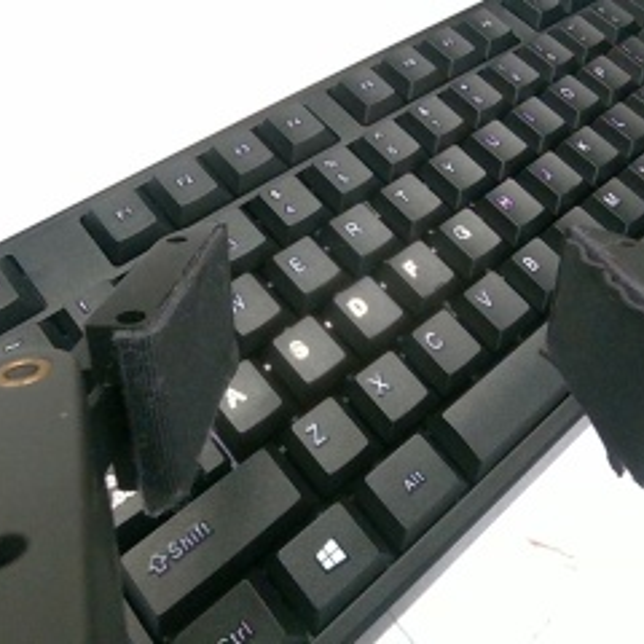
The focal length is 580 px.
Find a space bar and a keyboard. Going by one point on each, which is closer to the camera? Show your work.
Space bar: at (503, 409), depth ≈ 13.9 cm
Keyboard: at (615, 114), depth ≈ 18.9 cm
Comparison: 13.9 < 18.9
Closer: space bar
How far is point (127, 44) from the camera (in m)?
0.213
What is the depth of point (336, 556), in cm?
11.9
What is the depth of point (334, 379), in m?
0.139
